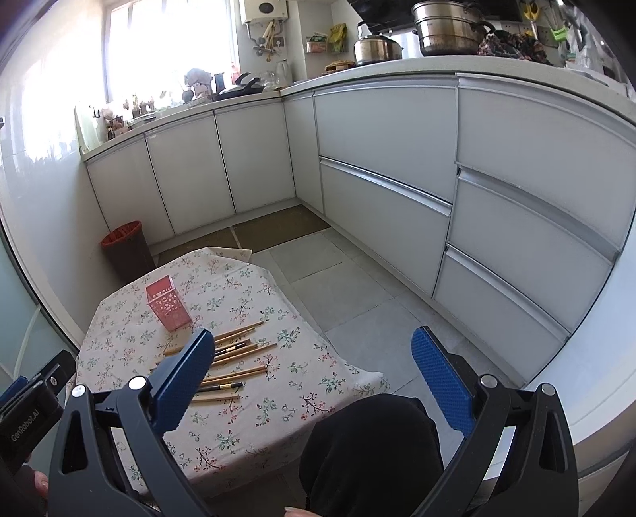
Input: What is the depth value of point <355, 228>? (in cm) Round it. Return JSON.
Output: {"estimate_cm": 104}
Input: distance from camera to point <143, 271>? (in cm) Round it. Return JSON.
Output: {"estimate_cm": 108}
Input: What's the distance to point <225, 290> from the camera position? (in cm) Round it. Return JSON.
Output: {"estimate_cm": 60}
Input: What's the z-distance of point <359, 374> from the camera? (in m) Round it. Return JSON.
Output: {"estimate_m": 0.42}
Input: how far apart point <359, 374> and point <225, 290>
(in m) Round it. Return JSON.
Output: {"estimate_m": 0.39}
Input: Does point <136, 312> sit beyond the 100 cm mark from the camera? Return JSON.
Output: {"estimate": false}
